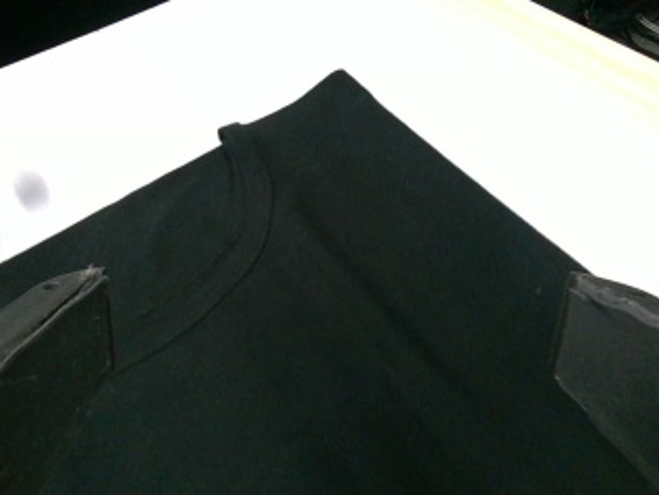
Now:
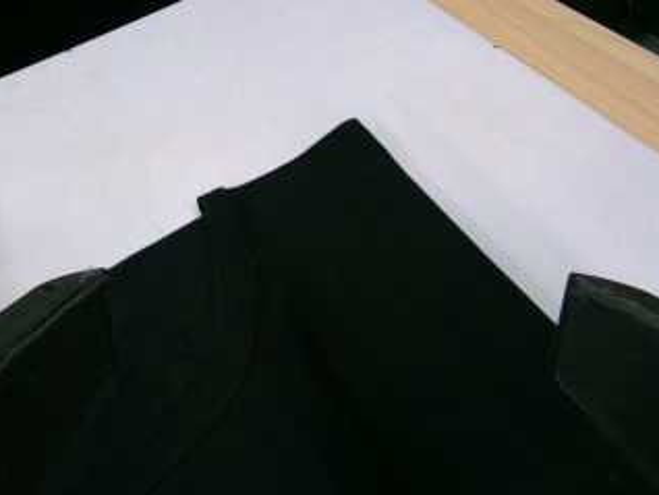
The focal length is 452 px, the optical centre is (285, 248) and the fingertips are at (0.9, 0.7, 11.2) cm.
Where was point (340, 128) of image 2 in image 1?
[330, 77]
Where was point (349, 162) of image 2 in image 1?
[340, 101]
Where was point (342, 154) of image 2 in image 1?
[335, 97]
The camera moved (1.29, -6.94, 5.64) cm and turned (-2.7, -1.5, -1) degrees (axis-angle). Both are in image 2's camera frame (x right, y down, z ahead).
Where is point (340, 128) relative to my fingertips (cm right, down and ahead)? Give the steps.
Same point in image 1: (330, 77)
Lens distortion: small
With the camera's turn undone = (330, 77) rotated by (2.7, 1.5, 1) degrees = (346, 53)
Shift in y = 53 - 128 = -75 px
Pixels from centre = 53 - 248 = -195 px
Depth = (focal length * move down - pixels from centre * move ahead) / shift = (452 * (-6.94) - (-195) * 5.64) / (-75) = (-3136.88 - (-1099.8)) / (-75) = -2037.08 / (-75) = 27.2 cm
Right of the camera = (x - centre x) * depth / focal length = (340 - 285) * 27.2 / 452 = 3.3 cm
Down from the camera = (y - centre y) * depth / focal length = (128 - 248) * 27.2 / 452 = -7.2 cm
From the fingertips = (right, down, depth) - fingertips = (3.3, -7.2, 27.2) - (0.9, 0.7, 11.2) = (2.4, -7.9, 16.0) cm
Would closing now pinch that exact spot? no
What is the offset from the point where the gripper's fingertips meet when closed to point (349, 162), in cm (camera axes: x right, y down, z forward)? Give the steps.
Same point in image 1: (340, 101)
Lens distortion: small
With the camera's turn undone = (340, 101) rotated by (2.7, 1.5, 1) degrees = (356, 78)
Shift in y = 78 - 162 = -84 px
Pixels from centre = 78 - 248 = -170 px
Depth = (focal length * move down - pixels from centre * move ahead) / shift = (452 * (-6.94) - (-170) * 5.64) / (-84) = (-3136.88 - (-958.8)) / (-84) = -2178.08 / (-84) = 25.9 cm
Right of the camera = (x - centre x) * depth / focal length = (349 - 285) * 25.9 / 452 = 3.7 cm
Down from the camera = (y - centre y) * depth / focal length = (162 - 248) * 25.9 / 452 = -4.9 cm
From the fingertips = (right, down, depth) - fingertips = (3.7, -4.9, 25.9) - (0.9, 0.7, 11.2) = (2.8, -5.6, 14.7) cm
Would closing now pinch that exact spot? no
